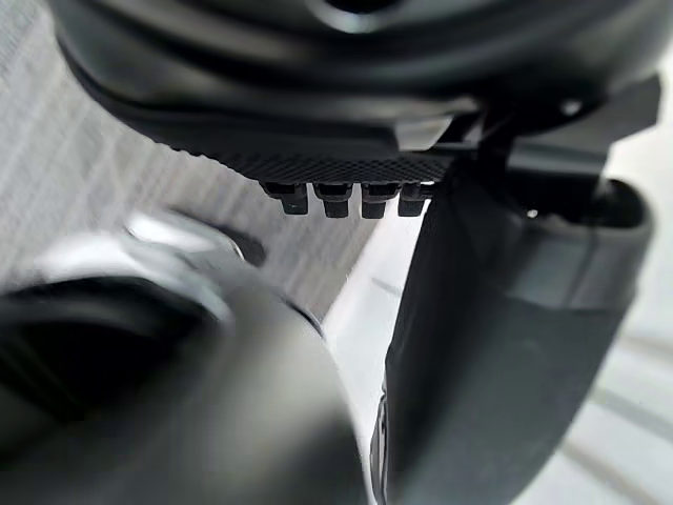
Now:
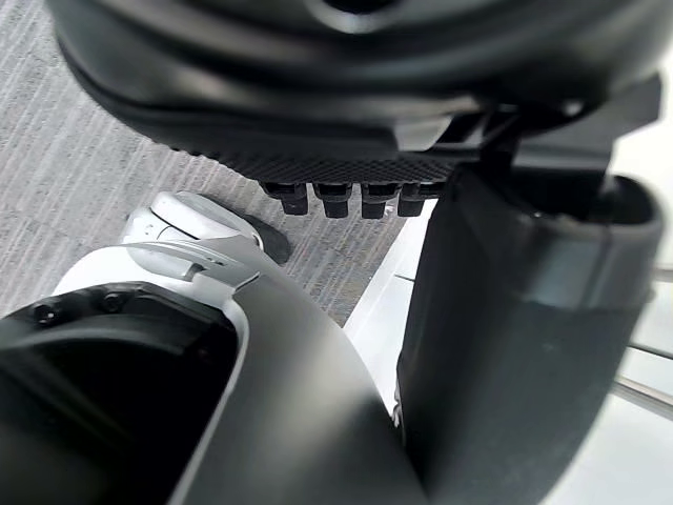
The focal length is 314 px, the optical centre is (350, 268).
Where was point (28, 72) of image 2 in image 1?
out of view
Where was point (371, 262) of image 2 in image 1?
[345, 266]
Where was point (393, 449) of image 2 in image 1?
out of view
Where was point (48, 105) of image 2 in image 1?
[4, 118]
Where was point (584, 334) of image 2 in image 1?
on the gripper
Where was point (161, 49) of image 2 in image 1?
on the gripper
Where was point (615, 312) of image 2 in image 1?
on the gripper
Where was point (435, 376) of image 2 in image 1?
on the gripper
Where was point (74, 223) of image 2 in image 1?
[38, 239]
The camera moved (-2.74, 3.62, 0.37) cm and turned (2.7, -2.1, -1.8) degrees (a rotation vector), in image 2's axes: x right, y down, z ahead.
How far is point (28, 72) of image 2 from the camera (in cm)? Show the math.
Match in image 1: out of view, so can't triangulate
Depth by eye ~ 49.0 cm
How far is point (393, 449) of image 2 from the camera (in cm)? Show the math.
Match in image 1: out of view, so can't triangulate
Depth by eye ~ 6.7 cm
